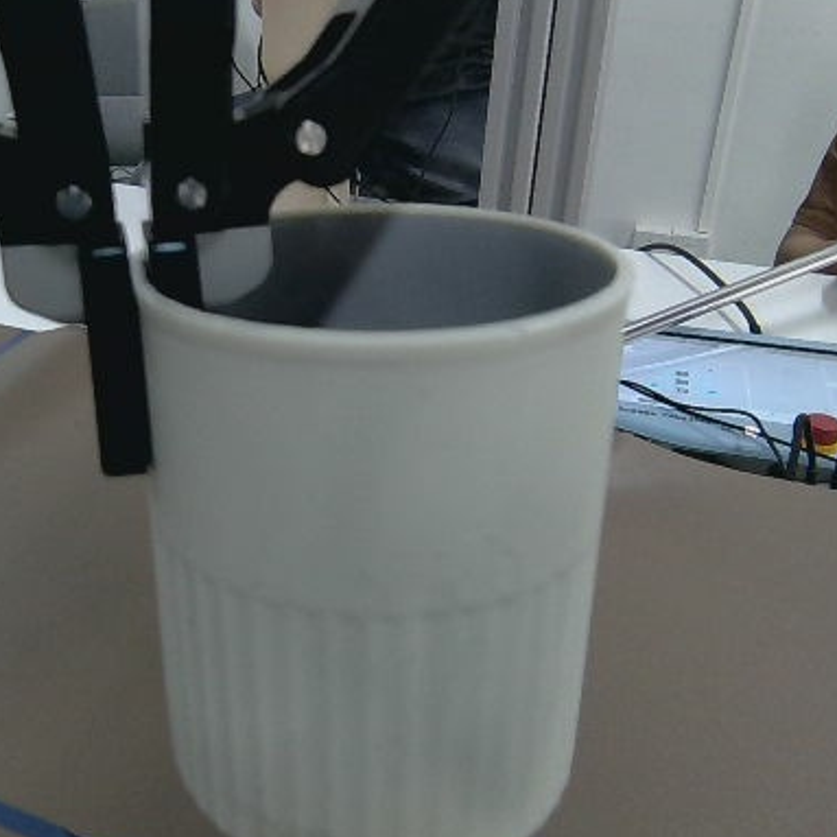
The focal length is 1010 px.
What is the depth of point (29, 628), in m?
0.517
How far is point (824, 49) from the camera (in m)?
2.176
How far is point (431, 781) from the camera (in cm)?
16.8
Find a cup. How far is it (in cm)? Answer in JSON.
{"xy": [381, 427], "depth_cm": 14.4}
